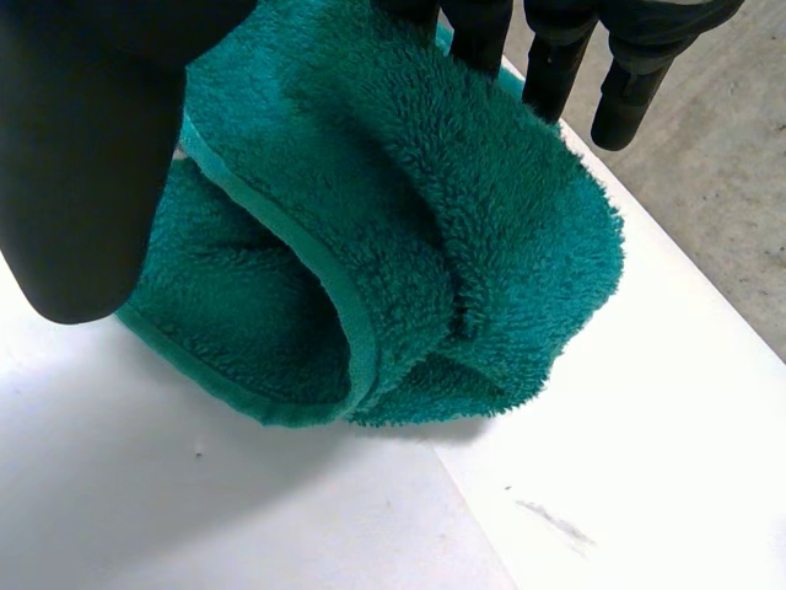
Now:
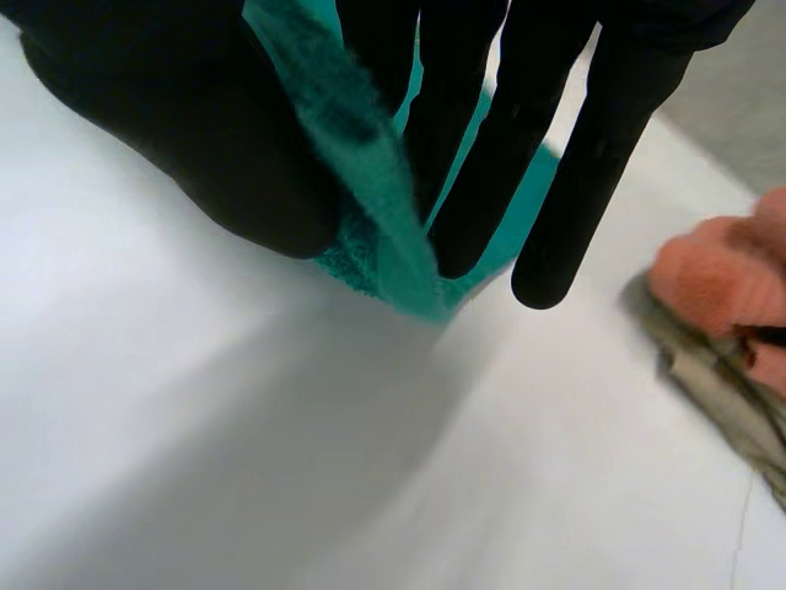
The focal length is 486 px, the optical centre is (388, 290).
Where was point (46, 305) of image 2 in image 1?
out of view
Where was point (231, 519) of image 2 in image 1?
out of view
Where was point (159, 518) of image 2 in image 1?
out of view
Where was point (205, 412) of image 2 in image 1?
out of view
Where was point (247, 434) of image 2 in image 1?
out of view
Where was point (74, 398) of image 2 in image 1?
out of view
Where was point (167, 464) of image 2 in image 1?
out of view
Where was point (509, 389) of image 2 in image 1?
out of view
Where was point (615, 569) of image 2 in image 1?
out of view
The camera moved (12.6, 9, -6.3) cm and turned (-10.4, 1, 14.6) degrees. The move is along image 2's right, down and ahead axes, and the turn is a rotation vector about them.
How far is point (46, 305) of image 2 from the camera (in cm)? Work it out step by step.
In image 1: out of view, so can't triangulate
Depth by eye ≈ 20.0 cm
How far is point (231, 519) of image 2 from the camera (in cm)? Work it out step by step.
In image 1: out of view, so can't triangulate
Depth by eye ≈ 19.2 cm
